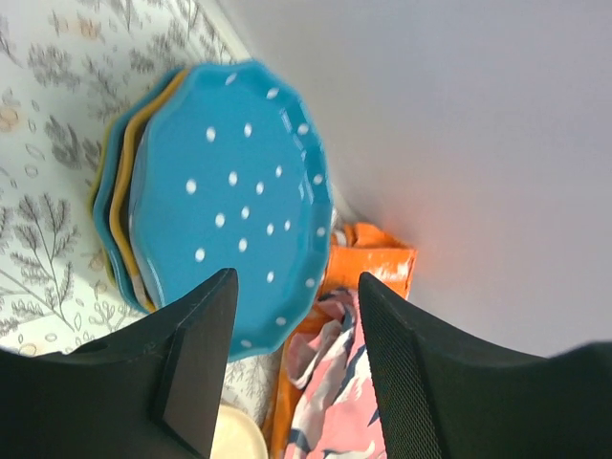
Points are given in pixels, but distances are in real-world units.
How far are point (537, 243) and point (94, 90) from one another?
0.416 meters

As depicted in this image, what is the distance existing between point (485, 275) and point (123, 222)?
0.435 m

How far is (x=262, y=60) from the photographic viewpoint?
34.1cm

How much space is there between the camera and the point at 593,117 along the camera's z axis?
25.3 cm

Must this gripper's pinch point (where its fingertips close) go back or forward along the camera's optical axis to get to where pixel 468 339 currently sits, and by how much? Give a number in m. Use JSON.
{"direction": "back", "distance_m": 0.070}

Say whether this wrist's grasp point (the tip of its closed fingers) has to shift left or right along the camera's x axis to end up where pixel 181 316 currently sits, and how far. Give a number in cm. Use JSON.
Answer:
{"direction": "left", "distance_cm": 2.8}

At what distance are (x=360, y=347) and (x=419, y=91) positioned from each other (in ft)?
0.781

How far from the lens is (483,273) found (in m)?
0.471

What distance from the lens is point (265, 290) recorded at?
28.2 centimetres

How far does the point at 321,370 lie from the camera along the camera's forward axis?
0.359m

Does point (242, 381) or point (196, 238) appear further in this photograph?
point (242, 381)

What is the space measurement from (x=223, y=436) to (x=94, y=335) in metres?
0.156

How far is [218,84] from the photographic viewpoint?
22.6 cm

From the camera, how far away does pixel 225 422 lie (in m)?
0.332

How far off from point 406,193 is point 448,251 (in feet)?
0.355

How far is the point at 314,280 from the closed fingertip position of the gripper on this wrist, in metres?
0.172

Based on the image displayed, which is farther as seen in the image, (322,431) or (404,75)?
(322,431)

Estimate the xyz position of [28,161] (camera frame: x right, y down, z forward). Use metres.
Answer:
(-0.160, -0.042, 0.219)

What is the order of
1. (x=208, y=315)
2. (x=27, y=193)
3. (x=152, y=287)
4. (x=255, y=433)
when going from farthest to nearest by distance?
(x=255, y=433) > (x=27, y=193) > (x=152, y=287) > (x=208, y=315)

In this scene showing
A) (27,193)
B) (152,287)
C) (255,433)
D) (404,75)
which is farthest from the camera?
(255,433)

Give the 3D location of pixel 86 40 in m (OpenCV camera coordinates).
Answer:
(-0.133, -0.121, 0.233)

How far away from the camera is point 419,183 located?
39.0cm

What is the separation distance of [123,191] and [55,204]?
0.220 feet

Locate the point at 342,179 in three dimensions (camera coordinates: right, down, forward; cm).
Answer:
(5.2, -6.3, 44.3)

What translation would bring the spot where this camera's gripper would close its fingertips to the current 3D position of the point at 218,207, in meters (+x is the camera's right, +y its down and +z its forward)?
(-0.049, -0.034, 0.088)

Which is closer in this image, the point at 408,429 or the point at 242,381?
the point at 408,429

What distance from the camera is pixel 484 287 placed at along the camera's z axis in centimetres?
49.8
